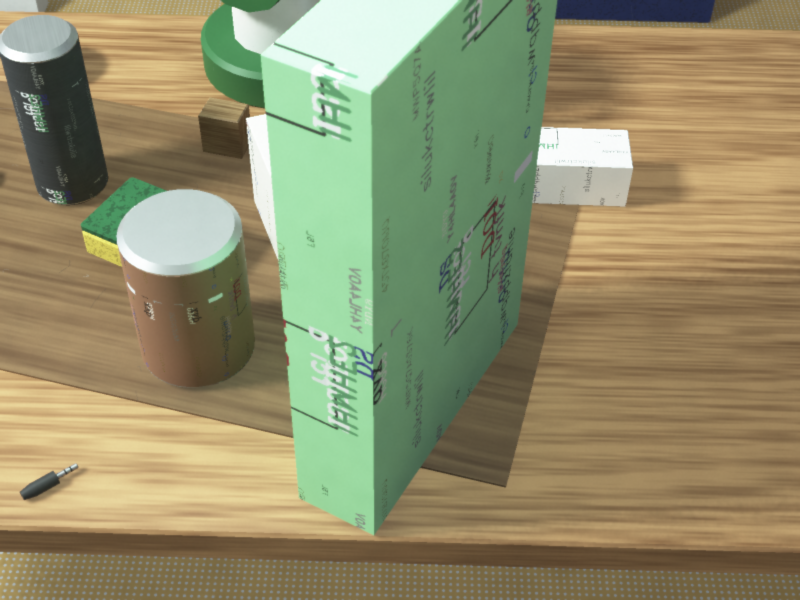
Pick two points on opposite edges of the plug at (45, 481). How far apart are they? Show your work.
Physical size ≈ 3.6 cm
Edges: (22, 495), (77, 465)
Size in the image = √((77 - 22)² + (495 - 465)²) = 63 px
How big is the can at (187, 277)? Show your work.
Physical size ≈ 12.5 cm
Edges: (171, 191), (209, 385)
Size in the image = √((209 - 171)² + (385 - 191)²) = 198 px
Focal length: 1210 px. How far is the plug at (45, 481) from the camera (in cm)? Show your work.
Distance = focal length · physical size / size in the image = 1210 · 3.6 / 63 = 69.1 cm
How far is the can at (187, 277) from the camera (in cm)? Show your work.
Distance = focal length · physical size / size in the image = 1210 · 12.5 / 198 = 76.4 cm
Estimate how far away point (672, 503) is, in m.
0.718
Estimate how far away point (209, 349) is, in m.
0.745
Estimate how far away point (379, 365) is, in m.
0.596
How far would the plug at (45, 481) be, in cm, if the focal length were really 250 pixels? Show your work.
Distance = focal length · physical size / size in the image = 250 · 3.6 / 63 = 14.3 cm
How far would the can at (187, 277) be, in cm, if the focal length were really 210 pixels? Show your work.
Distance = focal length · physical size / size in the image = 210 · 12.5 / 198 = 13.3 cm
